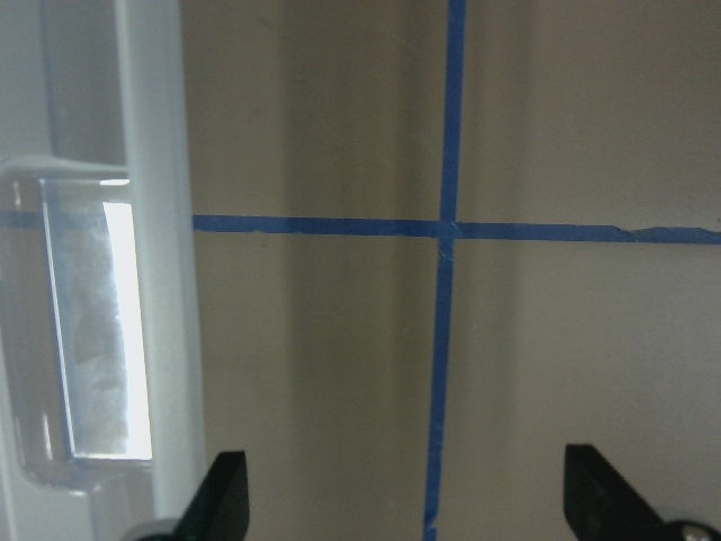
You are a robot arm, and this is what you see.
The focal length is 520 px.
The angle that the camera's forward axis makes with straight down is 12 degrees.
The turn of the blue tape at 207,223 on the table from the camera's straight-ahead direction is 87 degrees.
